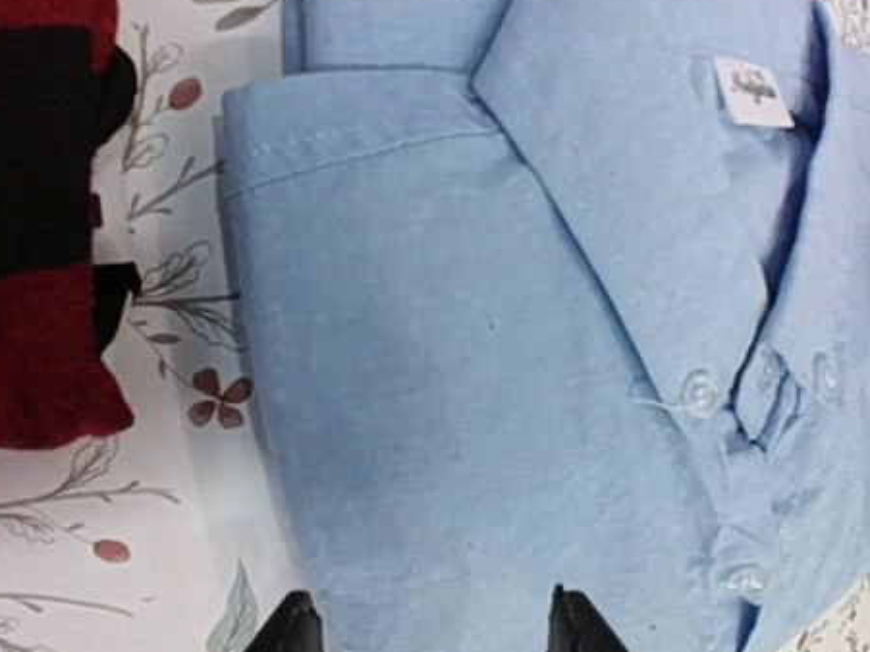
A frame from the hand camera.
Suppose the right side of the image were blacked out. Would the part of the blue cloth @ (583, 325) be hidden? Answer: yes
If the camera were rotated 180 degrees about its viewing axis, would the collar label @ (755, 103) appear to the left of the gripper? Answer: yes
